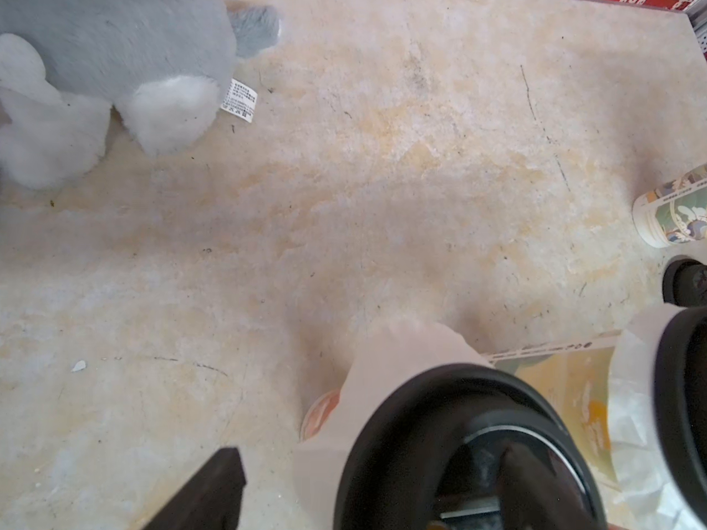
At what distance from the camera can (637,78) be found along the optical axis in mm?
470

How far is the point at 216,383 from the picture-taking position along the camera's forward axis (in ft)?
0.850

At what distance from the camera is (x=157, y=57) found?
21.8 cm

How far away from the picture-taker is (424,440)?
0.102 meters

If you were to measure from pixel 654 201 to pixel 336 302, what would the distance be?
359 millimetres

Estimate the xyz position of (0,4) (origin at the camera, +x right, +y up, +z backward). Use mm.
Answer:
(-153, 106, -166)

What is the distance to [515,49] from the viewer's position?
0.415m

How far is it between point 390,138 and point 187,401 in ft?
0.837

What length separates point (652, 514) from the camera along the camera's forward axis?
140mm

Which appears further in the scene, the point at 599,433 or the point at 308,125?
the point at 308,125

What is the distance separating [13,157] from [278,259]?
0.165m

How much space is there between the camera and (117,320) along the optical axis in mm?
251

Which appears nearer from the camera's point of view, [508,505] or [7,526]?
[508,505]

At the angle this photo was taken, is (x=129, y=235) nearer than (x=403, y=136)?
Yes

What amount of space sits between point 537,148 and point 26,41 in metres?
0.408

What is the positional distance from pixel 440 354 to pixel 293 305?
0.173m

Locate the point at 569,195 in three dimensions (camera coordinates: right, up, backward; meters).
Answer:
(0.231, 0.070, -0.388)

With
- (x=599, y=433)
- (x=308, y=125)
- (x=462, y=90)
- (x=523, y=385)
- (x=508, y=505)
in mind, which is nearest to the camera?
(x=508, y=505)

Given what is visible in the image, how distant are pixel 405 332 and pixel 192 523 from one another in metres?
0.081

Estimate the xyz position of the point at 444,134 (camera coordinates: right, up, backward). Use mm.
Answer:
(90, 120, -359)

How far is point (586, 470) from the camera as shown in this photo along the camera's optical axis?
11.2cm

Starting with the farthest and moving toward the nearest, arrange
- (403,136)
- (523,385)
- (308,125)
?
1. (403,136)
2. (308,125)
3. (523,385)

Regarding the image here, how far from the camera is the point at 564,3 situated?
46.1 centimetres
